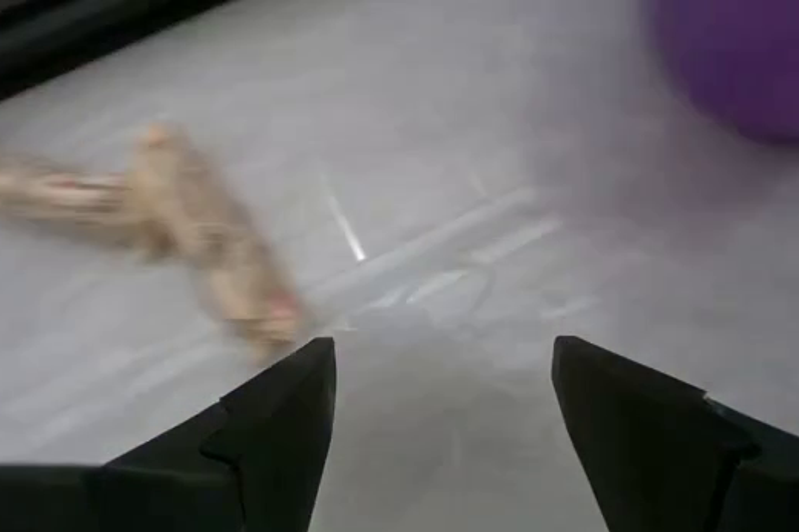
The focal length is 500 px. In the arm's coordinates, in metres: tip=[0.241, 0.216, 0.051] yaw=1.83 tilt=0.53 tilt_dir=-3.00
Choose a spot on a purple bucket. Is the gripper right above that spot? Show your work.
Purple bucket: at (773, 62)
Going straight down, the gripper lands at: (417, 368)
Gap right in the picture ≈ 0.101 m
Gap up in the picture ≈ 0.087 m
Picture right, in the arm's axes = (cos(yaw), sin(yaw)) = (cos(1.83), sin(1.83)) = (-0.256, 0.967)
Picture up, in the arm's axes = (-sin(yaw), cos(yaw)) = (-0.967, -0.256)
Move = gap right * picture right + gap up * picture up = 0.101 * (-0.256, 0.967) + 0.087 * (-0.967, -0.256) = (-0.110, 0.075) m
Goal = tip + move = (0.241, 0.216) + (-0.110, 0.075) = (0.131, 0.291) m
Length of the move = sqrt((-0.110)^2 + 0.075^2) = 0.133 m
Lined up (within 0.02 m)? 0.133 >= 0.02, so no
